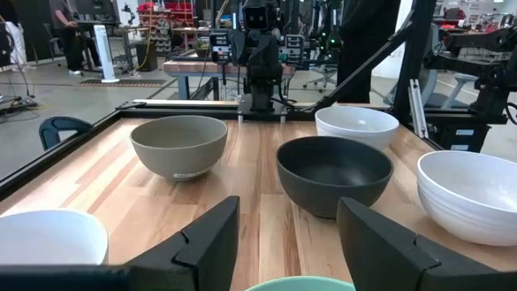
Aligning the claw with the white bowl at <41, 237> in the gripper's frame takes 22 cm to the left and 10 cm down.
The camera is separated from the white bowl at <41, 237> by 26 cm.
